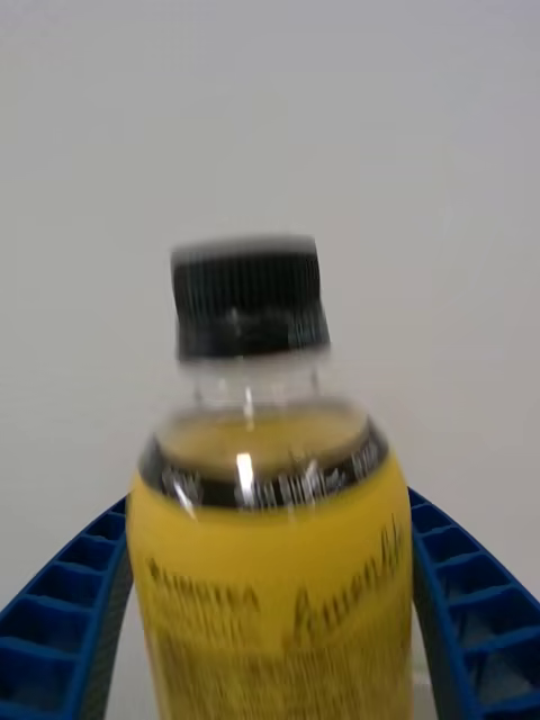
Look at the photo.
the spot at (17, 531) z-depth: 25.7 cm
